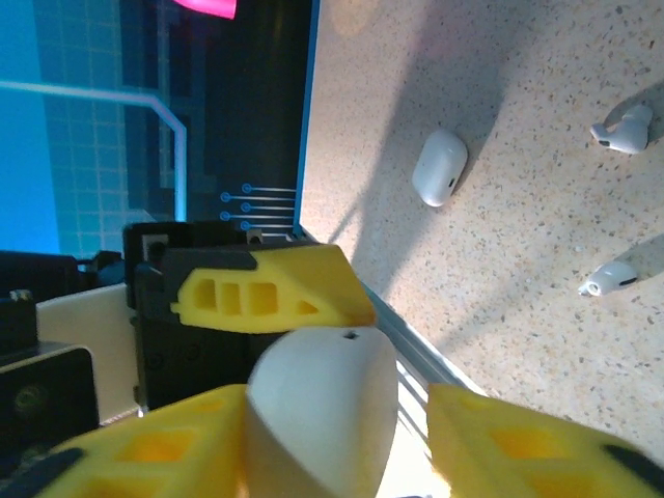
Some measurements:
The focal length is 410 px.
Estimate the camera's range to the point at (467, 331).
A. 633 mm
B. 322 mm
B.
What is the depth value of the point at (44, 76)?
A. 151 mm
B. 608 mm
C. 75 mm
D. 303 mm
B.
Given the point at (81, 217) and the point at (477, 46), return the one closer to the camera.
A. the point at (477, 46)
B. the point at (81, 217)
A.
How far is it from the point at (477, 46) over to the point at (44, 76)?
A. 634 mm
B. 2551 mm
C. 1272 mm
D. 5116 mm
A.
